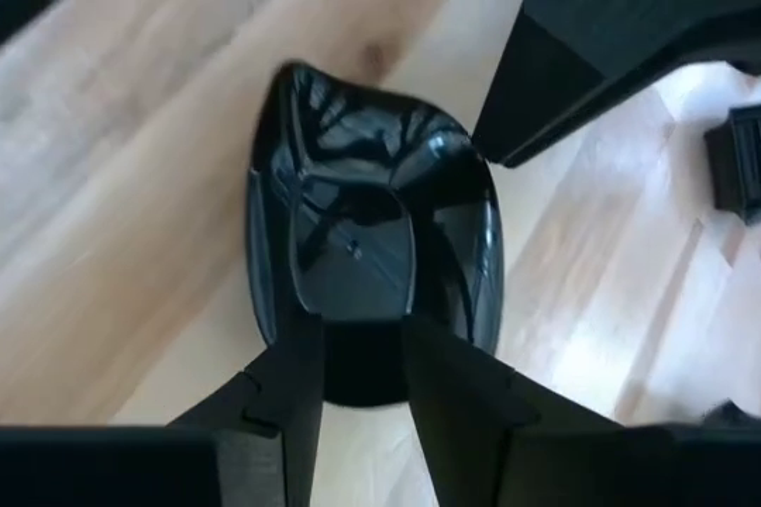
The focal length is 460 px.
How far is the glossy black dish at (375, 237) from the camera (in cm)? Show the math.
Real size ≈ 8.4 cm
Opposite edges: (374, 90), (374, 404)
Size in pixels = 404 - 90 = 314 px
Depth = focal length · real size / size in pixels = 460 · 8.4 / 314 = 12.3 cm
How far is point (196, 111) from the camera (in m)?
0.13
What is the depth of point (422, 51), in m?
0.16
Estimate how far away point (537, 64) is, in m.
0.12
